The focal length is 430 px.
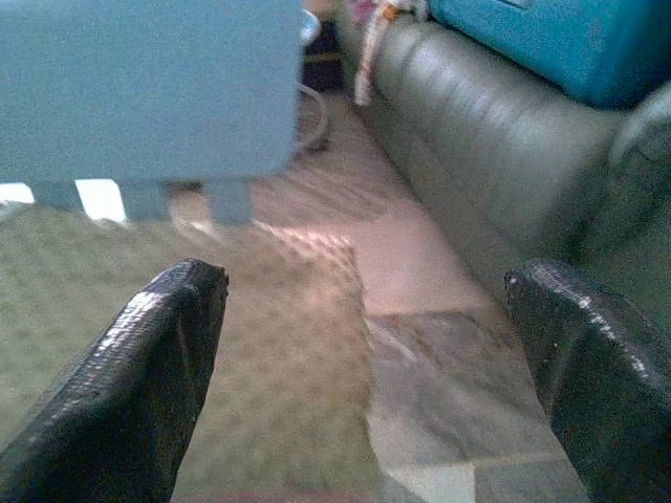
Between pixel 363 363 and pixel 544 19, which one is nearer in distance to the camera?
pixel 363 363

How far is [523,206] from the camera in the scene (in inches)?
25.13

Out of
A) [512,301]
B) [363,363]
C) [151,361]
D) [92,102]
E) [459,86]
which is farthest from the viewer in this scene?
[459,86]

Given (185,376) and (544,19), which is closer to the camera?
(185,376)

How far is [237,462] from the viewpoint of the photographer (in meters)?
0.298

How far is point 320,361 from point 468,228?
0.600 metres

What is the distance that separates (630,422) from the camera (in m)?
0.063

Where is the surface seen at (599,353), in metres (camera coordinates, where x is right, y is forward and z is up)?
(0.042, 0.069, -0.018)

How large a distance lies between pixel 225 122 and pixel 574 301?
0.411 meters

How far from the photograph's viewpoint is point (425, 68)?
91.8 centimetres

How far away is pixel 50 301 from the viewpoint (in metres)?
0.374

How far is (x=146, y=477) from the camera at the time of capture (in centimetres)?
6.6

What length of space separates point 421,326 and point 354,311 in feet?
1.735

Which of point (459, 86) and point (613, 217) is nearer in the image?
point (613, 217)

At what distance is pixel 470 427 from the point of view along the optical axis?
0.733 m

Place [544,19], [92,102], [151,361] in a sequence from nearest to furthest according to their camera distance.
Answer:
[151,361], [92,102], [544,19]

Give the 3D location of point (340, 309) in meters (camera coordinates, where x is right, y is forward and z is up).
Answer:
(0.002, 0.397, -0.064)

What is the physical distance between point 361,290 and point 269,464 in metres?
0.187

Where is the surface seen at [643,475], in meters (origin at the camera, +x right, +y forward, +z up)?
(0.044, 0.062, -0.034)

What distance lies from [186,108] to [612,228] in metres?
0.531

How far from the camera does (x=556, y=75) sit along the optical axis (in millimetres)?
654

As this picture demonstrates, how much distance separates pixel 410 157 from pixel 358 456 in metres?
0.859

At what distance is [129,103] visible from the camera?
0.419 m
